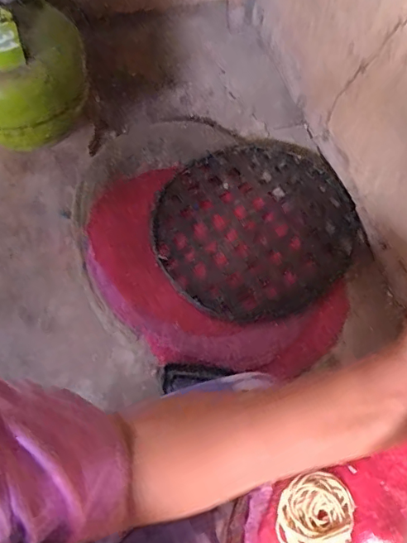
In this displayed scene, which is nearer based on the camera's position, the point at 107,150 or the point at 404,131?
the point at 404,131

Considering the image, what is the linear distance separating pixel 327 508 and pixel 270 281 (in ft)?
1.409

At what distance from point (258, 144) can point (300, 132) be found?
9.6cm

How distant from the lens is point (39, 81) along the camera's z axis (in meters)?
0.816

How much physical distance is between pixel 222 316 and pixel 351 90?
45.0 cm

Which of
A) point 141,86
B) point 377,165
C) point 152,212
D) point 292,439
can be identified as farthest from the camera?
point 141,86

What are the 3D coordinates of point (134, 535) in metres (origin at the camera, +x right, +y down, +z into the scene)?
(-0.063, 0.241, 0.473)

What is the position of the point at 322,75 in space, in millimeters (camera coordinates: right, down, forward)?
(224, -369, 954)

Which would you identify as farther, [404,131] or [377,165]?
[377,165]

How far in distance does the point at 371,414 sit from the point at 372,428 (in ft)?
0.035

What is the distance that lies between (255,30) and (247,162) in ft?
1.347

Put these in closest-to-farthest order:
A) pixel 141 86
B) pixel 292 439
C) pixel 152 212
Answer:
pixel 292 439, pixel 152 212, pixel 141 86

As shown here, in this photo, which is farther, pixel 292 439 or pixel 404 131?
pixel 404 131

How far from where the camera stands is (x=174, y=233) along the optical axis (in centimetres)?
89.3

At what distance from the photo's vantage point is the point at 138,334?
804 mm

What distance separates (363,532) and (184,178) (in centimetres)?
66.6

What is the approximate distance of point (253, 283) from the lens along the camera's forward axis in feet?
2.753

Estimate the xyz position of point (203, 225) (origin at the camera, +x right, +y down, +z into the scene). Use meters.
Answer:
(0.001, -0.081, 0.900)

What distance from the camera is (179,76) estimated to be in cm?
111.1

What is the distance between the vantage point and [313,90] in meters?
0.999

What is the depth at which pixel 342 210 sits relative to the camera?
937mm

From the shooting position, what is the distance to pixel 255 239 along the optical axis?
2.889ft

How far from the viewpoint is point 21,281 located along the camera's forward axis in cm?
79.6
